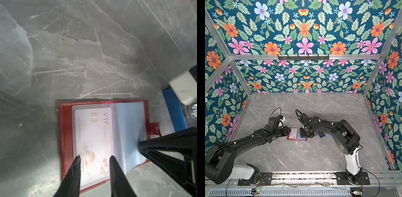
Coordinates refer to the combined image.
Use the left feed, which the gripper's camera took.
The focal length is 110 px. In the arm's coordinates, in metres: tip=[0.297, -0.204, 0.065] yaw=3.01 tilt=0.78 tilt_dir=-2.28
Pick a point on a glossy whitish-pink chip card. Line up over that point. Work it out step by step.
Glossy whitish-pink chip card: pixel (92, 133)
Going straight down, the gripper lands at: (79, 147)
Error right in the picture ≈ 0.017 m
Error up in the picture ≈ 0.015 m
Picture right, in the arm's axes = (cos(yaw), sin(yaw)) = (cos(3.01), sin(3.01)) = (-0.991, 0.131)
Picture up, in the arm's axes = (-sin(yaw), cos(yaw)) = (-0.131, -0.991)
Move = error right × picture right + error up × picture up = 0.017 × (-0.991, 0.131) + 0.015 × (-0.131, -0.991) = (-0.019, -0.013) m
Goal = tip + move = (0.297, -0.204) + (-0.019, -0.013) = (0.278, -0.217) m
Length of the move = √((-0.019)² + (-0.013)²) = 0.023 m
Lined up to begin with (within 0.02 m)? 0.023 ≥ 0.02, so no
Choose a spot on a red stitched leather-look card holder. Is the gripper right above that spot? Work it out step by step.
Red stitched leather-look card holder: pixel (66, 136)
Going straight down, the gripper lands at: (79, 147)
Error right in the picture ≈ -0.017 m
Error up in the picture ≈ 0.014 m
Picture right, in the arm's axes = (cos(yaw), sin(yaw)) = (cos(3.01), sin(3.01)) = (-0.991, 0.131)
Picture up, in the arm's axes = (-sin(yaw), cos(yaw)) = (-0.131, -0.991)
Move = error right × picture right + error up × picture up = -0.017 × (-0.991, 0.131) + 0.014 × (-0.131, -0.991) = (0.015, -0.016) m
Goal = tip + move = (0.297, -0.204) + (0.015, -0.016) = (0.312, -0.220) m
Length of the move = √(0.015² + (-0.016)²) = 0.022 m
Lined up (within 0.02 m)? 0.022 ≥ 0.02, so no
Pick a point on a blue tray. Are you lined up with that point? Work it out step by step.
Blue tray: pixel (174, 109)
Going straight down, the gripper lands at: (79, 147)
Error right in the picture ≈ 0.202 m
Error up in the picture ≈ 0.050 m
Picture right, in the arm's axes = (cos(yaw), sin(yaw)) = (cos(3.01), sin(3.01)) = (-0.991, 0.131)
Picture up, in the arm's axes = (-sin(yaw), cos(yaw)) = (-0.131, -0.991)
Move = error right × picture right + error up × picture up = 0.202 × (-0.991, 0.131) + 0.050 × (-0.131, -0.991) = (-0.207, -0.023) m
Goal = tip + move = (0.297, -0.204) + (-0.207, -0.023) = (0.090, -0.227) m
Length of the move = √((-0.207)² + (-0.023)²) = 0.208 m
Lined up (within 0.02 m)? 0.208 ≥ 0.02, so no
